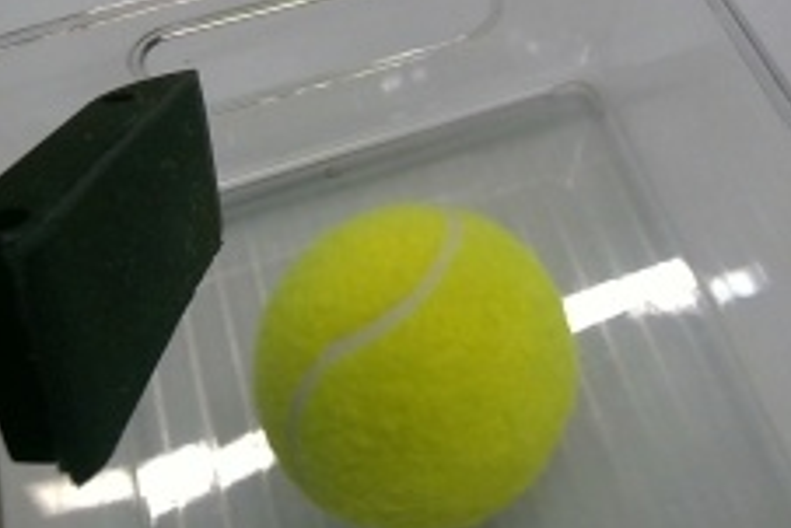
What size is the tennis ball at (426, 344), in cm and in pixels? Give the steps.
Physical span ~ 6.3 cm
Edges: (342, 514), (489, 220)
Span in the image = sqrt((489 - 342)**2 + (514 - 220)**2) = 329 px
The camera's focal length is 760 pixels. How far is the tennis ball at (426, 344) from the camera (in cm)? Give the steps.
Depth = focal length * physical span / span in the image = 760 * 6.3 / 329 = 14.6 cm
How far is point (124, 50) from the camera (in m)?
0.164
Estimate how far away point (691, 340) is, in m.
0.196
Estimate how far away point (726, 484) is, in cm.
18.1
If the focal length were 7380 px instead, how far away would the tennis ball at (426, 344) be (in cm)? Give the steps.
Depth = focal length * physical span / span in the image = 7380 * 6.3 / 329 = 141.3 cm
